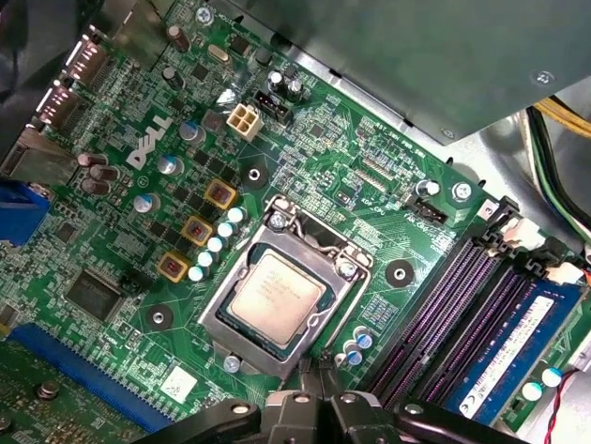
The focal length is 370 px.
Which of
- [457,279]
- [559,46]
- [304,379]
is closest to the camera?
[559,46]

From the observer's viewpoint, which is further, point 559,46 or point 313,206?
point 313,206

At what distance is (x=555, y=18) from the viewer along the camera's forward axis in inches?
2.93

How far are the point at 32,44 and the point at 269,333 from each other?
127mm

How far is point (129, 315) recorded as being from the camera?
0.162 m

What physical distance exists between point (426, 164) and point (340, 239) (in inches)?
1.92

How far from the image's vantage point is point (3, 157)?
0.110 m

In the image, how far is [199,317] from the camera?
15.9 centimetres

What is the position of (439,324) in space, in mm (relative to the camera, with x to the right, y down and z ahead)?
(60, 43, 153)

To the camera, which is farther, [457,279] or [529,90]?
[457,279]

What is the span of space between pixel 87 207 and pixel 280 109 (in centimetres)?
9.5

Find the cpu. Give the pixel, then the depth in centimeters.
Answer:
(276, 298), 15.5 centimeters

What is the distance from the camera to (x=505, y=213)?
145 mm

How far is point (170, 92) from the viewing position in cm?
16.1

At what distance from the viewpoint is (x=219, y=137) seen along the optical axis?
160 mm

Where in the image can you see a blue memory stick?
(515,344)

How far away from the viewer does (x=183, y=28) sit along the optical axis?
0.528ft

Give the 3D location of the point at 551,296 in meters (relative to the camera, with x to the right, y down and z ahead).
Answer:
(0.095, 0.028, 0.136)

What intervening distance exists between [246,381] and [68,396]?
0.227 ft
